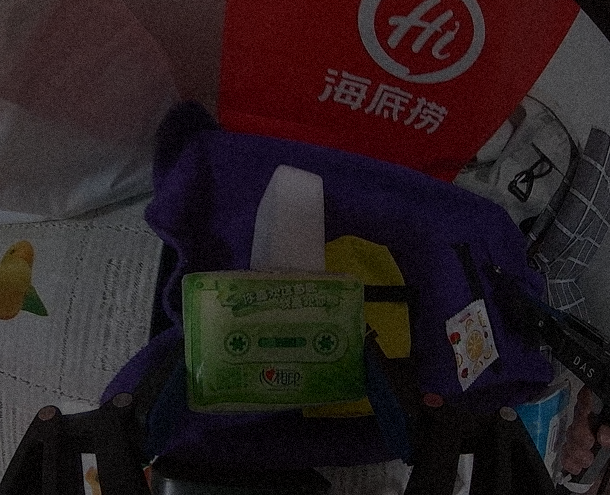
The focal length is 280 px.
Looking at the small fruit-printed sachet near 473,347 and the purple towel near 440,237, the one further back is the purple towel.
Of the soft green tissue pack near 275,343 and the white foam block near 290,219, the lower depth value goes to the soft green tissue pack.
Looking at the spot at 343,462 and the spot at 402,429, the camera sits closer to the spot at 402,429.
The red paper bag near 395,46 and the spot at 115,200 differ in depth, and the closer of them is the red paper bag near 395,46.
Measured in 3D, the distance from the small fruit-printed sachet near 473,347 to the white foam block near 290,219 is 19.2 cm.
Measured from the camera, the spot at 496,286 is 24.7 cm away.
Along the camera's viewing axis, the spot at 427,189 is 23.7 cm out.
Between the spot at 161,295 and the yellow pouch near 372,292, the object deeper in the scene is the yellow pouch near 372,292.
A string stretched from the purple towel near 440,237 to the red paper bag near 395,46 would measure 17.9 cm.
